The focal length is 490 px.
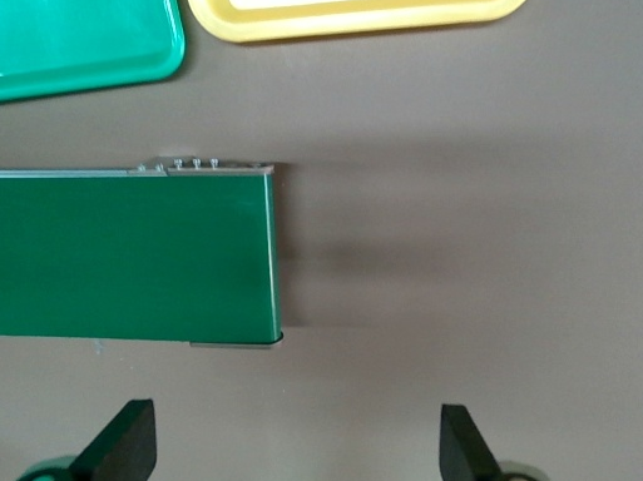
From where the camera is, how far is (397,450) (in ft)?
1.775

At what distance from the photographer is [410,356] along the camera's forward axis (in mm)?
497

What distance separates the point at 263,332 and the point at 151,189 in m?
0.152

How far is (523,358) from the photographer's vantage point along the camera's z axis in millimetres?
486

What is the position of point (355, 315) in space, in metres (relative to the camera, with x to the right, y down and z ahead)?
(0.034, 0.075, 0.487)

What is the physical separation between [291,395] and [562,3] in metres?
0.447

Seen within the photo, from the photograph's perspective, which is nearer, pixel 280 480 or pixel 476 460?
pixel 476 460

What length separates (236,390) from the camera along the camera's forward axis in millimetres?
533

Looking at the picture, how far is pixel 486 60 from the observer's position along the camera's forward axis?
39.3 cm

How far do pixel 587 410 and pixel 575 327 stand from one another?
10.2 cm

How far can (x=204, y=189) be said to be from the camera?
38.4 centimetres

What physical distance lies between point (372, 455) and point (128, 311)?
1.033 ft

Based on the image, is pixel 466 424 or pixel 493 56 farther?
pixel 493 56

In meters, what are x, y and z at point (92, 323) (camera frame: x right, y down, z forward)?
(-0.203, 0.074, 0.434)

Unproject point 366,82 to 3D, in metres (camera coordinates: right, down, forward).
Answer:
(0.038, -0.134, 0.409)

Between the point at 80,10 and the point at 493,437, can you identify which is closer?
the point at 80,10

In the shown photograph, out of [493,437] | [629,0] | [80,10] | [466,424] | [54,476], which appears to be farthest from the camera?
[493,437]

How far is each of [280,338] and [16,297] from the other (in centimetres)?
23.5

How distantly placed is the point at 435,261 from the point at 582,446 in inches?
10.86

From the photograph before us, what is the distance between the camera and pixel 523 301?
1.522 feet

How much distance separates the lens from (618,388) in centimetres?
48.8

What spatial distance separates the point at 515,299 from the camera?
46.5cm

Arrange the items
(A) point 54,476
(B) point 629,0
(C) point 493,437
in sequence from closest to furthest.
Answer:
(A) point 54,476 < (B) point 629,0 < (C) point 493,437
